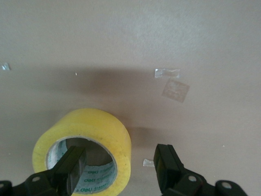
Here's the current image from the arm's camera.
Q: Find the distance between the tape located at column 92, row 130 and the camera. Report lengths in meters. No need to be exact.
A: 0.16 meters
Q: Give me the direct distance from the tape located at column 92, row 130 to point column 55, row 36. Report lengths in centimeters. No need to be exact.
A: 12 centimeters
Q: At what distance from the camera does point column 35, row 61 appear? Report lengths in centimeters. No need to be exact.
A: 19 centimeters
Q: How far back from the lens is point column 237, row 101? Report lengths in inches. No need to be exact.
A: 8 inches
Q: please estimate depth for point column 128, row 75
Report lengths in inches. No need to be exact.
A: 8 inches
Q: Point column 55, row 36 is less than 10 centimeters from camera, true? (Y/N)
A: N
